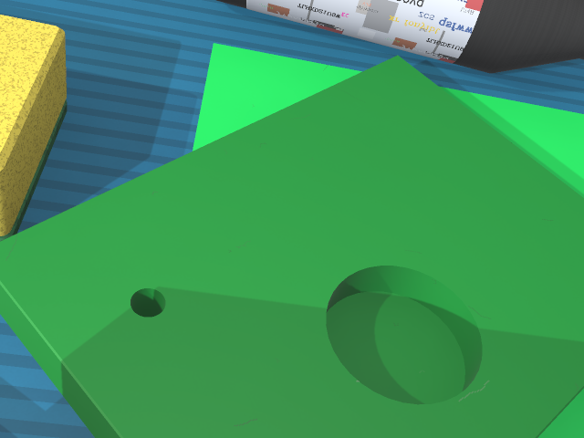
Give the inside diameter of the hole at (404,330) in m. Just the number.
0.050
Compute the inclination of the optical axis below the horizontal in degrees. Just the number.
47
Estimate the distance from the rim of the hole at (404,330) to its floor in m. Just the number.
0.015
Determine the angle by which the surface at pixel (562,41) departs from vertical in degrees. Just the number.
7
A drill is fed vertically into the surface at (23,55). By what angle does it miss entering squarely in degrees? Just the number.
0
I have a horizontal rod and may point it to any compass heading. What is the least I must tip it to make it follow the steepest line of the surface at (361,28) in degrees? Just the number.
64
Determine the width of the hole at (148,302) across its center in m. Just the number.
0.010
